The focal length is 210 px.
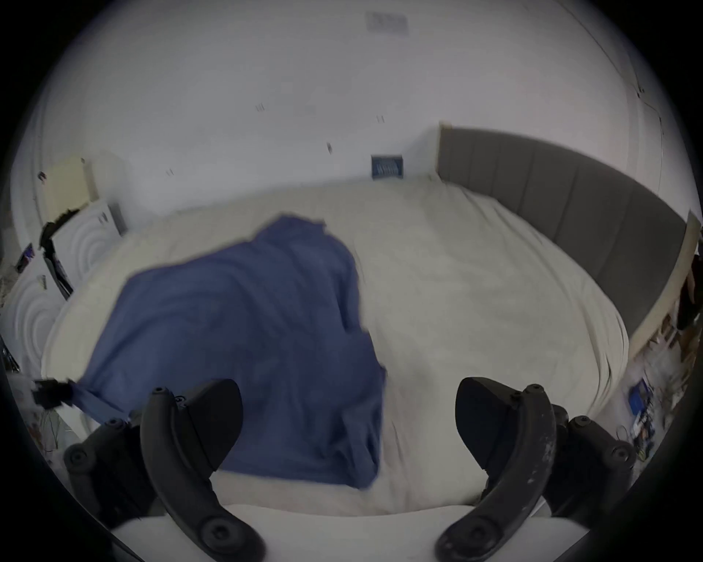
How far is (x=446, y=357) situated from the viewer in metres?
0.242

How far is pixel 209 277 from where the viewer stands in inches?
14.42

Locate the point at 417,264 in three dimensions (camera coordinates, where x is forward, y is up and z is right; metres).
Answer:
(0.382, 0.033, 0.125)

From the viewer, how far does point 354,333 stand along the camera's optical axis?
0.900ft

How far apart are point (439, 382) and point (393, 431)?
0.081 m

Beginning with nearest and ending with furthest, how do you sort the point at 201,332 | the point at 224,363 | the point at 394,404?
the point at 394,404
the point at 224,363
the point at 201,332

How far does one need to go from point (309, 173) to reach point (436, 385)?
1107 mm

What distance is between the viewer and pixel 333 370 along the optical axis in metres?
0.235

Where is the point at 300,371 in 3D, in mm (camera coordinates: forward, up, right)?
(236, -110, -62)

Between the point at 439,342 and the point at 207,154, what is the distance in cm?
132.5

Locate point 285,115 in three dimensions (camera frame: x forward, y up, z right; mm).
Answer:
(788, 832, -329)

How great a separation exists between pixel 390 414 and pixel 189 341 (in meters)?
0.311

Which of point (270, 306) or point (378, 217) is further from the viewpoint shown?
point (378, 217)

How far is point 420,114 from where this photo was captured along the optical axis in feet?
2.769

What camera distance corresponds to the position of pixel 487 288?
322 mm

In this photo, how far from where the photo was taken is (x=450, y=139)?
0.775 metres

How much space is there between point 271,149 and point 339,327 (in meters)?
1.047

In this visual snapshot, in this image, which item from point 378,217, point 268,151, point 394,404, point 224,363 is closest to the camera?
point 394,404

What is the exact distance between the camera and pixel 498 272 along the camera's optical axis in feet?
1.137

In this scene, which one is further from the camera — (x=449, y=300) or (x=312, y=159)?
(x=312, y=159)

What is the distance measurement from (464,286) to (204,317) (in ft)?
1.487

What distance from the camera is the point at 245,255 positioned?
407 mm
